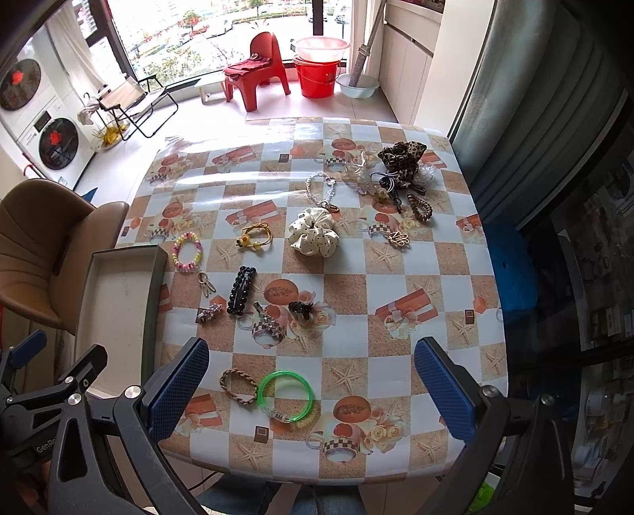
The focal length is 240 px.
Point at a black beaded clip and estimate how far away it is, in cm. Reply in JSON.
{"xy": [241, 291], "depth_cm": 36.3}
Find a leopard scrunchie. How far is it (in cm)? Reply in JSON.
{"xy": [401, 157], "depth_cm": 41.8}
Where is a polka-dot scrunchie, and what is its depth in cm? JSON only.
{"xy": [313, 234], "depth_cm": 34.5}
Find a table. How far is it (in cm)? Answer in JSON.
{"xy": [396, 285], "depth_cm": 36.8}
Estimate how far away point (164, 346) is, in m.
0.34
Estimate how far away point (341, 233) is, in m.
0.41
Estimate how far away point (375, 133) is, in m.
0.49
